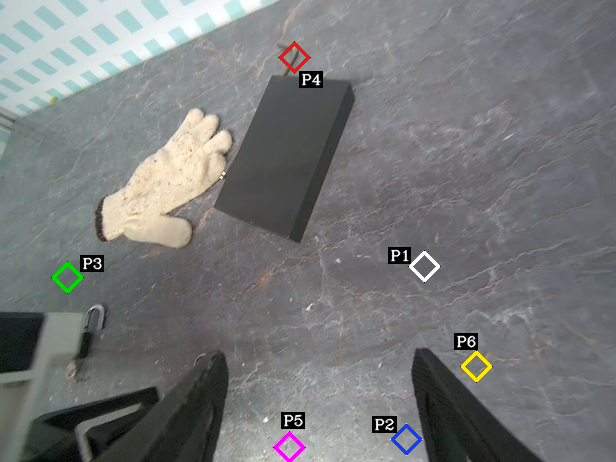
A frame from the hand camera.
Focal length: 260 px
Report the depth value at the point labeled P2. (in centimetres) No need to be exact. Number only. 19
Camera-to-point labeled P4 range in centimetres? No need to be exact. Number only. 32
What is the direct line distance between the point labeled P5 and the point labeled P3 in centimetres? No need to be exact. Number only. 38
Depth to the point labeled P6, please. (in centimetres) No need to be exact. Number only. 18
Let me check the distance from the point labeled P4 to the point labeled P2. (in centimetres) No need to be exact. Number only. 38
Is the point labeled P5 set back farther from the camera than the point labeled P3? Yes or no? no
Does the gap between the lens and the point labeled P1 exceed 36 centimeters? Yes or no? no
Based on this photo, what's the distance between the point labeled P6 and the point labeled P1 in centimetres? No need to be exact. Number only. 7
